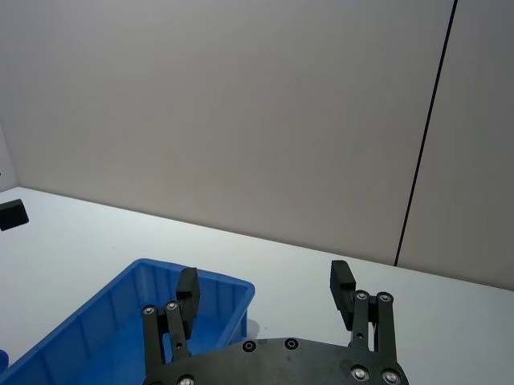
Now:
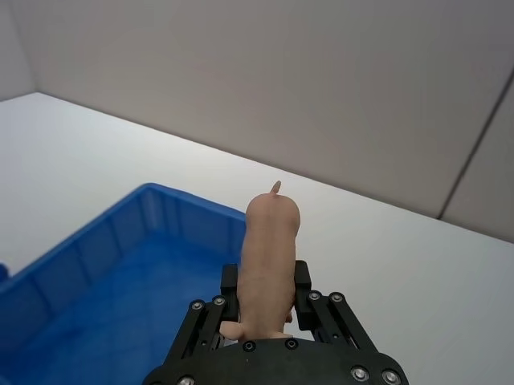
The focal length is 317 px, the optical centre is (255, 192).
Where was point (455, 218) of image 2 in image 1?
[408, 264]
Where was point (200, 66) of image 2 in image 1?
[177, 154]
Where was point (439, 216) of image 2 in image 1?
[395, 264]
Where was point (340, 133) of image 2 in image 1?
[302, 201]
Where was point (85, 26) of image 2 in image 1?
[72, 128]
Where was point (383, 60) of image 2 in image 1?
[327, 142]
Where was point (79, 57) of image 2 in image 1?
[64, 153]
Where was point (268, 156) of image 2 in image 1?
[243, 227]
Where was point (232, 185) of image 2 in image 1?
[213, 255]
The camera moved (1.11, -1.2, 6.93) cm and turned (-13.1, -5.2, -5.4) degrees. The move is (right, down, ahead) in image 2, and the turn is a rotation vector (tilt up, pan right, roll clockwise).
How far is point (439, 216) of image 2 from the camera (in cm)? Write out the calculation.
Same point in image 1: (395, 264)
Lens distortion: small
Without the rotation = (395, 264) rotated by (13.1, 5.2, 5.4) degrees = (422, 206)
Parallax in x = 422 − 439 = -17 px
Pixels from centre = 422 − 255 = 167 px
Depth = (focal length × move right − pixels from centre × move ahead) / parallax = (317 × 1.11 − 167 × 6.93) / (-17) = (351.87 − 1157.31) / (-17) = -805.44 / (-17) = 47.4 cm
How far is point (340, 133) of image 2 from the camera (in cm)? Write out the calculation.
Same point in image 1: (302, 201)
Lens distortion: small
Without the rotation = (302, 201) rotated by (13.1, 5.2, 5.4) degrees = (336, 133)
Parallax in x = 336 − 340 = -4 px, too small to triangulate
Depth ≈ 49.4 cm
